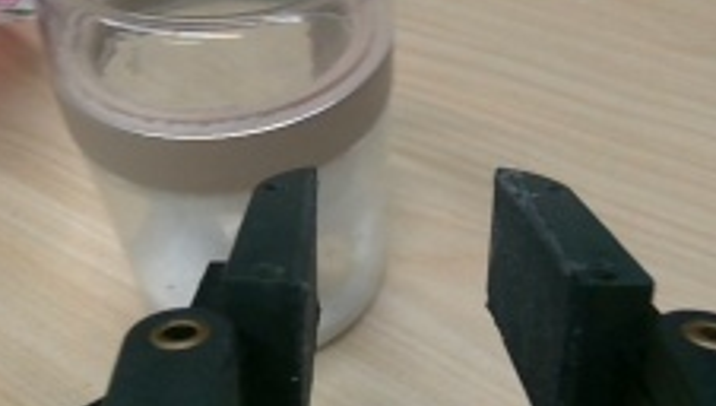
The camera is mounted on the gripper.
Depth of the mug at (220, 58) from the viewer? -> ~13.6 centimeters
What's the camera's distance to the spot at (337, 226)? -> ~17.6 centimeters
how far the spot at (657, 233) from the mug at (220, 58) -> ~16.6 centimeters
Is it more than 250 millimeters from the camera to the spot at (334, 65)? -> no
